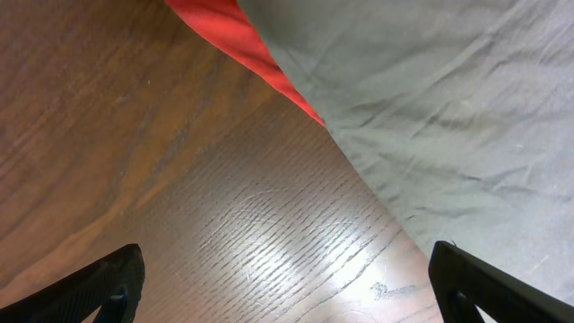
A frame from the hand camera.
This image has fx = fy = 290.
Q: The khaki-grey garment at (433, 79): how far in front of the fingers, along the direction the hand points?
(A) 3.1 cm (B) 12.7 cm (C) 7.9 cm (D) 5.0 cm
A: B
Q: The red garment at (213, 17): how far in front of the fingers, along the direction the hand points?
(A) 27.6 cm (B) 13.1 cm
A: B
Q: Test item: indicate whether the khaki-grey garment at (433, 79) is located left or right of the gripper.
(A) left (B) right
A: B
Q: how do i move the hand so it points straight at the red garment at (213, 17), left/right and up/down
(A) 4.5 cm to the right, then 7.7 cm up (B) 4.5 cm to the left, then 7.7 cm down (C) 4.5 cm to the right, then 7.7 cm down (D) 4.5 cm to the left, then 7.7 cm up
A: D
